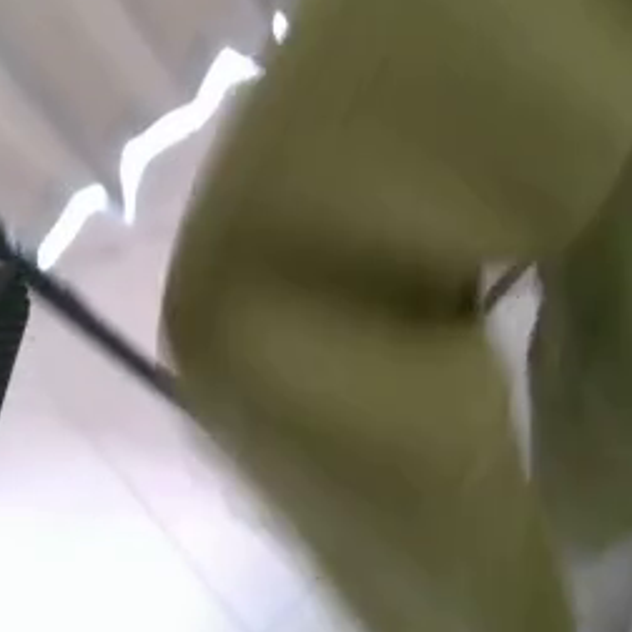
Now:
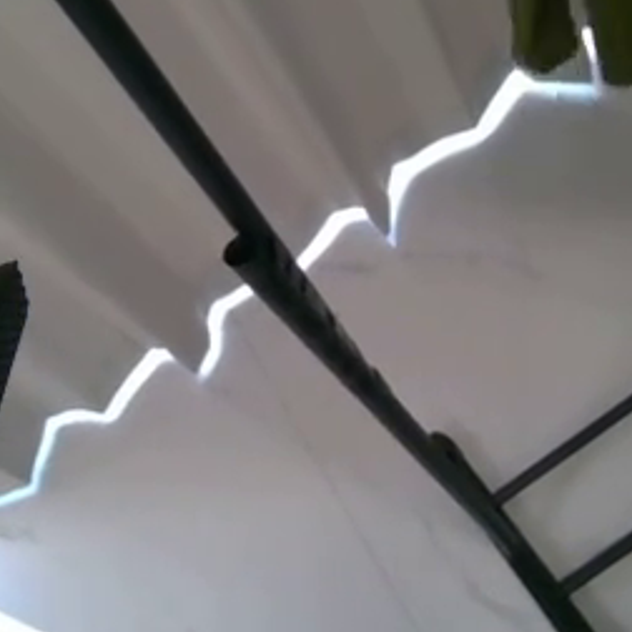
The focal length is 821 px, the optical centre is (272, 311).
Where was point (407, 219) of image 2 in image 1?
[144, 203]
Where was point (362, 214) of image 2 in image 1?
[101, 194]
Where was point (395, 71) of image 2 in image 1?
[108, 59]
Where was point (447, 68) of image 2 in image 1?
[159, 54]
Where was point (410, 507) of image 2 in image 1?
[167, 447]
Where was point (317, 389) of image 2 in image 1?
[75, 361]
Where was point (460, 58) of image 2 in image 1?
[169, 44]
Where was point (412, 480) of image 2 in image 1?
[167, 423]
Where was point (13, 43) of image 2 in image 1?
out of view
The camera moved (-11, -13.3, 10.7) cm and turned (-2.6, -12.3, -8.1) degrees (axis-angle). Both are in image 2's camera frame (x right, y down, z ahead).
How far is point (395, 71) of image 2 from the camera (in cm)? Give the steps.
In image 1: (108, 59)
Lens distortion: small
With the camera's turn undone = (108, 59) rotated by (2.6, 12.3, 8.1) degrees = (324, 13)
Disparity in x = 324 - 395 = -71 px
Pixels from centre = 324 - 272 = 52 px
Depth = (focal length × move right - pixels from centre × move ahead) / disparity = (821 × (-11) - 52 × 10.7) / (-71) = (-9031 - 556.4) / (-71) = -9587.4 / (-71) = 135.0 cm
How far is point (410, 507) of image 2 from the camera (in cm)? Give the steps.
In image 1: (167, 447)
Lens distortion: small
With the camera's turn undone = (167, 447) rotated by (2.6, 12.3, 8.1) degrees = (328, 405)
Disparity in y = 405 - 507 = -102 px
Pixels from centre = 405 - 311 = 94 px
Depth = (focal length × move down - pixels from centre × move ahead) / disparity = (821 × (-13.3) - 94 × 10.7) / (-102) = (-10919.3 - 1005.8) / (-102) = -11925.1 / (-102) = 116.9 cm
